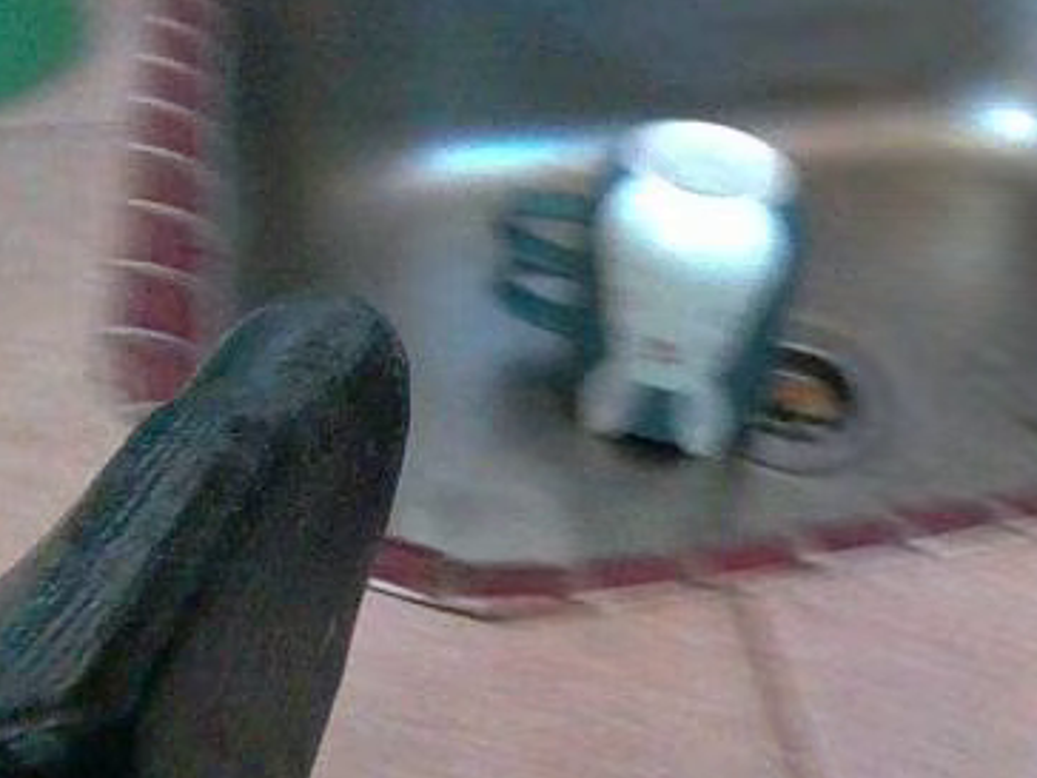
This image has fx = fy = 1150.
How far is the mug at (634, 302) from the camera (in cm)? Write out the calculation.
Physical size: about 11.4 cm
Edges: (606, 435), (674, 120)
Apparent size = sqrt((674 - 606)^2 + (435 - 120)^2) = 322 px
Distance from the camera = focal length * physical size / apparent size = 1150 * 11.4 / 322 = 40.7 cm
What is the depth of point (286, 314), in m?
0.09
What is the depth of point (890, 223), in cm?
52.5
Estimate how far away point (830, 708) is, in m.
0.17
